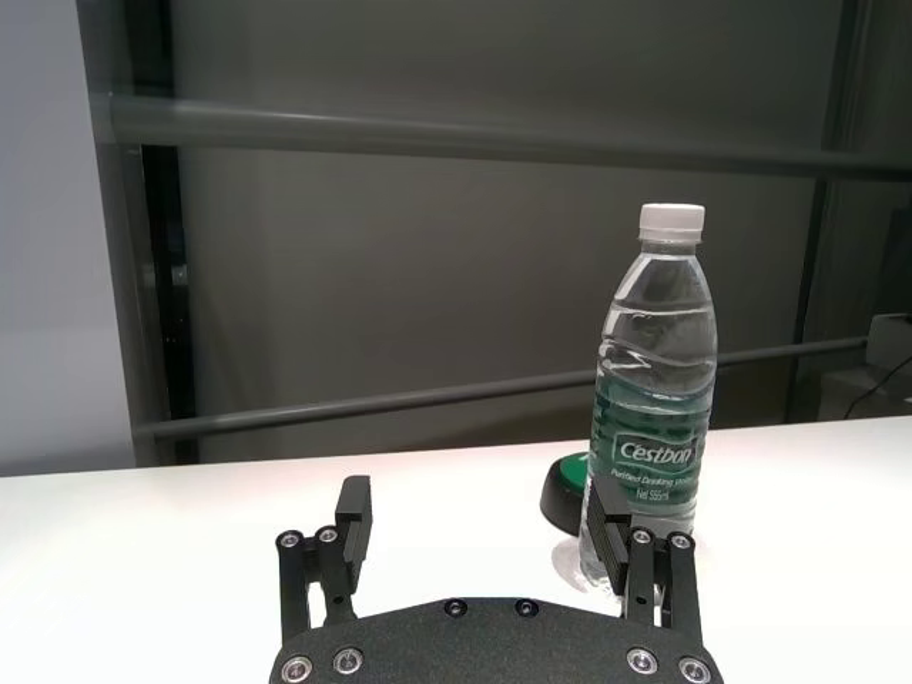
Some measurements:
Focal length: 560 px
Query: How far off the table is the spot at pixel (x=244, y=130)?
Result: 30.1 cm.
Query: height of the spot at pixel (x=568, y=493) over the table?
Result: 2.8 cm.
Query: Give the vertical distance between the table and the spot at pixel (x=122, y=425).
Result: 3.1 cm.
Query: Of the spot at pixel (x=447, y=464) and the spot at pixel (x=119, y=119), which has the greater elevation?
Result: The spot at pixel (x=119, y=119).
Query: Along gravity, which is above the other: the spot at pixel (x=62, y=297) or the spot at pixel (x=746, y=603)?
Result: The spot at pixel (x=62, y=297).
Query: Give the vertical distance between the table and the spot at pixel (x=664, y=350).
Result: 15.3 cm.
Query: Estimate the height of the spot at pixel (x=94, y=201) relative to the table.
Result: 22.1 cm.
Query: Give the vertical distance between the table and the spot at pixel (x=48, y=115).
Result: 28.2 cm.
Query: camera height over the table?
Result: 21.8 cm.
